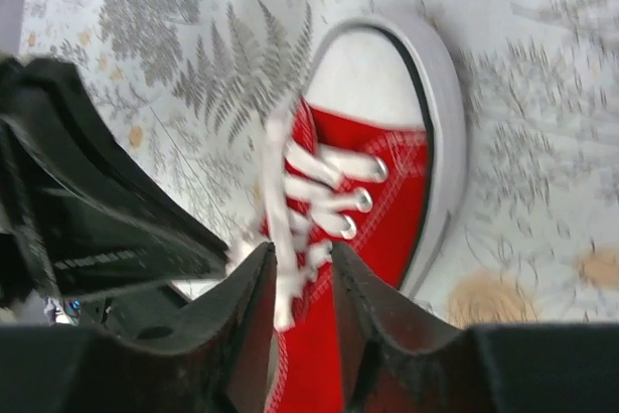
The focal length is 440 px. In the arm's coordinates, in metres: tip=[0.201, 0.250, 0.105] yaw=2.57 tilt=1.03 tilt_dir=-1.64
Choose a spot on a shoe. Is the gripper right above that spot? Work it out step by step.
Shoe: pixel (364, 148)
Going straight down, the gripper lands at: (393, 234)
Error right in the picture ≈ -0.010 m
Error up in the picture ≈ 0.040 m
Picture right, in the arm's axes = (cos(yaw), sin(yaw)) = (cos(2.57), sin(2.57)) = (-0.841, 0.541)
Picture up, in the arm's axes = (-sin(yaw), cos(yaw)) = (-0.541, -0.841)
Move = error right × picture right + error up × picture up = -0.010 × (-0.841, 0.541) + 0.040 × (-0.541, -0.841) = (-0.013, -0.039) m
Target = tip + move = (0.201, 0.250) + (-0.013, -0.039) = (0.188, 0.211) m
Distance to move = √((-0.013)² + (-0.039)²) = 0.041 m
Lined up (within 0.02 m)? 0.041 ≥ 0.02, so no
